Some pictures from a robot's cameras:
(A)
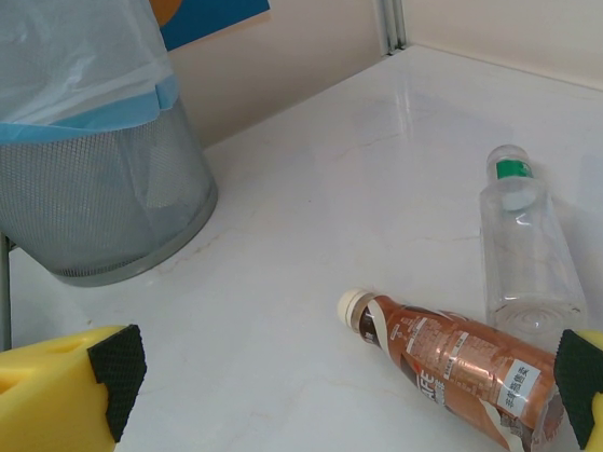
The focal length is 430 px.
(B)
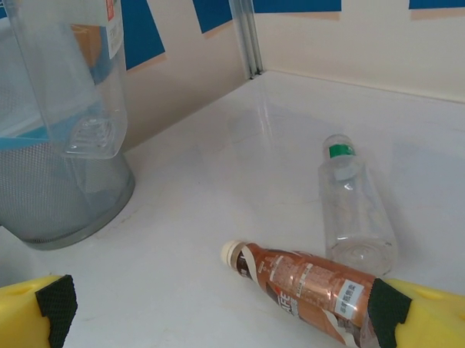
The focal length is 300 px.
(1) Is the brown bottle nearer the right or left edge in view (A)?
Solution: Right
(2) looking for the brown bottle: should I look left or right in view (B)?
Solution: Right
